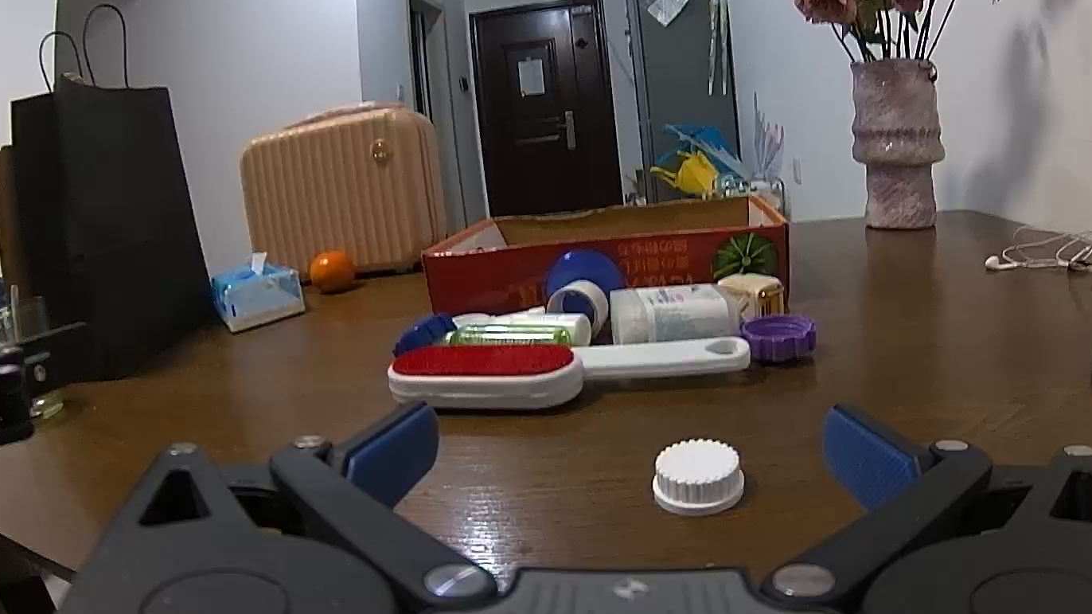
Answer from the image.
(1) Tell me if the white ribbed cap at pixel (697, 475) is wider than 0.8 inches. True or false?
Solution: True.
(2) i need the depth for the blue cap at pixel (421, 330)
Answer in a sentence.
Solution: The distance between the camera and the blue cap at pixel (421, 330) comes out to 16.5 inches.
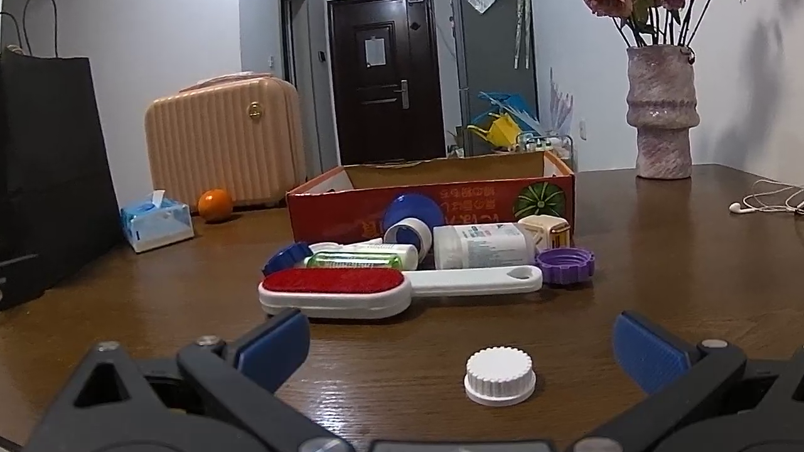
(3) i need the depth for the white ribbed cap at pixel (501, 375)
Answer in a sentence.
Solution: The distance between the camera and the white ribbed cap at pixel (501, 375) comes out to 9.5 inches.
